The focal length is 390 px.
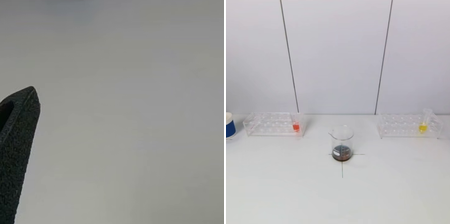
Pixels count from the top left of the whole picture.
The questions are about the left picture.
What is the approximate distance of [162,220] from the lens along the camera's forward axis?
0.814 feet

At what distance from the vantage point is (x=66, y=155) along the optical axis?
0.308 m

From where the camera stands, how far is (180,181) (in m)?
0.268

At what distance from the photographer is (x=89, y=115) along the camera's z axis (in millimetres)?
338

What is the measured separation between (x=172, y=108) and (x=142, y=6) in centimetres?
19.6

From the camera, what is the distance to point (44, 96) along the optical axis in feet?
1.216

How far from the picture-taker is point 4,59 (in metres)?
0.432

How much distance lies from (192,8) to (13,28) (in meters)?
0.214

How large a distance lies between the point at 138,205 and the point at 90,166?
0.052 meters

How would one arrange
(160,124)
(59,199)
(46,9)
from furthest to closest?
(46,9)
(160,124)
(59,199)

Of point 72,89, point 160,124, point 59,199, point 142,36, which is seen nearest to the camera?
point 59,199

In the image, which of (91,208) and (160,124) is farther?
(160,124)

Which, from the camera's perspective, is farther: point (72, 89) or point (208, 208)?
point (72, 89)

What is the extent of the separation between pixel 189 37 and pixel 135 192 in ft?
0.662

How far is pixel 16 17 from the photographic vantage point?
502 millimetres

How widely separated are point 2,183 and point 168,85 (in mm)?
268

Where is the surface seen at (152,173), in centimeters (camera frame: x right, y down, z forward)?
(2.9, 4.4, 27.9)

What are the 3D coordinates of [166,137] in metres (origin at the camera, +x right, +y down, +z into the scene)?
(0.043, 0.020, 0.303)

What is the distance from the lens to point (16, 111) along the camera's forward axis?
110 mm

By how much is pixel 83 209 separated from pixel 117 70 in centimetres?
15.8

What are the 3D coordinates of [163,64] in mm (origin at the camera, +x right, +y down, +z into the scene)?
(51, -45, 376)

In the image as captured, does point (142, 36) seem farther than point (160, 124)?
Yes

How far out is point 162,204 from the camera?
0.257 metres
